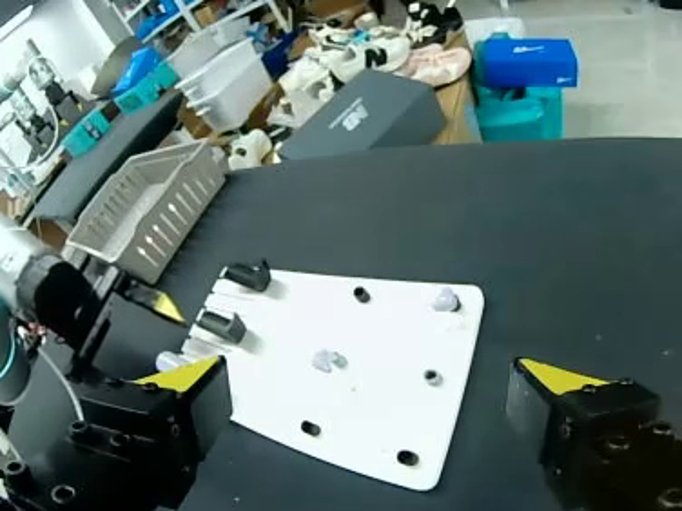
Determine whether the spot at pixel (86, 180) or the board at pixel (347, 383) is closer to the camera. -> board at pixel (347, 383)
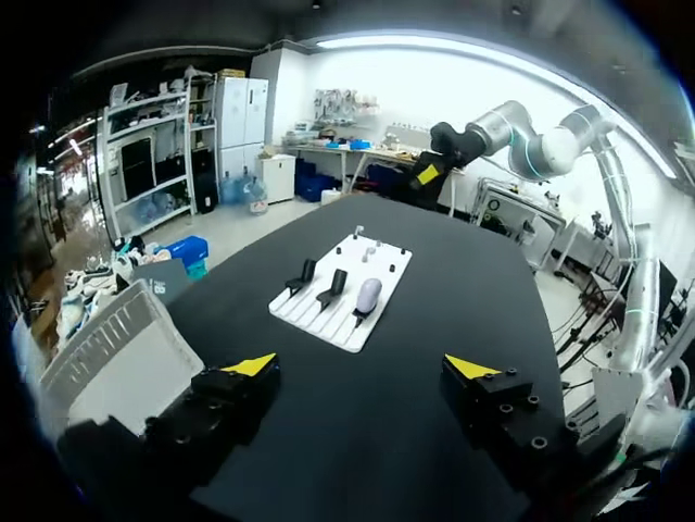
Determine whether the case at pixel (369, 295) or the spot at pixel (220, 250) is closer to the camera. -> case at pixel (369, 295)
